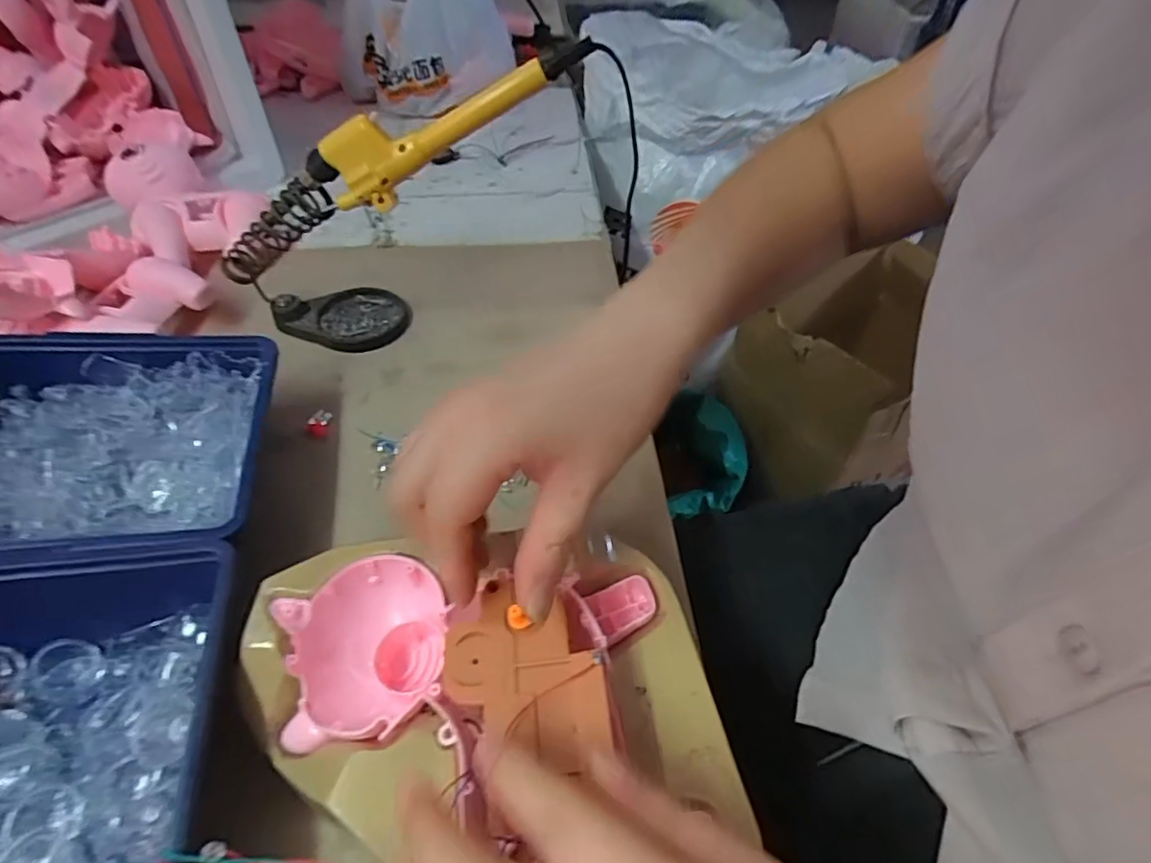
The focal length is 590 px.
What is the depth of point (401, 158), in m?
0.34
